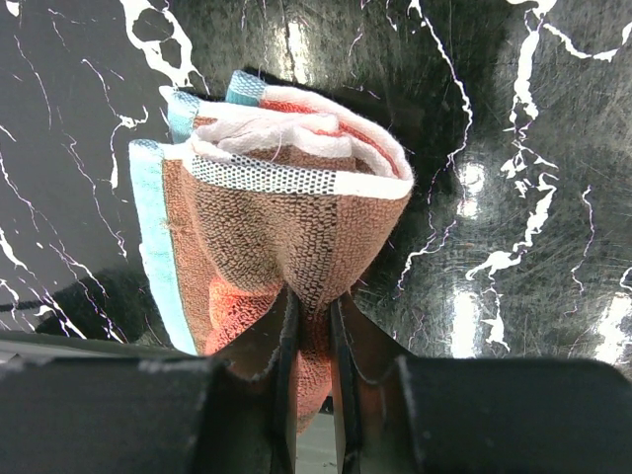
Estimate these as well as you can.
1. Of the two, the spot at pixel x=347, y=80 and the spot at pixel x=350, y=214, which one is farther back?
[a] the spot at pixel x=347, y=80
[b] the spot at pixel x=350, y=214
[a] the spot at pixel x=347, y=80
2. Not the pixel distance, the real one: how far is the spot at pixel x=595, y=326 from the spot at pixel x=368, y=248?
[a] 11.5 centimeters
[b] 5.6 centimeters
[a] 11.5 centimeters
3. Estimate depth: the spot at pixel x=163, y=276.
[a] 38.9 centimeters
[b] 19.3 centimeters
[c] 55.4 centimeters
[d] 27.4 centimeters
[b] 19.3 centimeters
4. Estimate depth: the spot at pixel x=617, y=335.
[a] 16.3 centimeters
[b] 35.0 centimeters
[a] 16.3 centimeters
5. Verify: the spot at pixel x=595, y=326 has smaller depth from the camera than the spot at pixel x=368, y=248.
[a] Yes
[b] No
[b] No
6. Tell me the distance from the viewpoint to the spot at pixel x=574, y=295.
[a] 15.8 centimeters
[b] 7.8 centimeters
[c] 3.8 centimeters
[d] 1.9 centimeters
[a] 15.8 centimeters
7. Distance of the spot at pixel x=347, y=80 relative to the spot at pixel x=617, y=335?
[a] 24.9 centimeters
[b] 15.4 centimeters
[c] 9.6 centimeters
[b] 15.4 centimeters
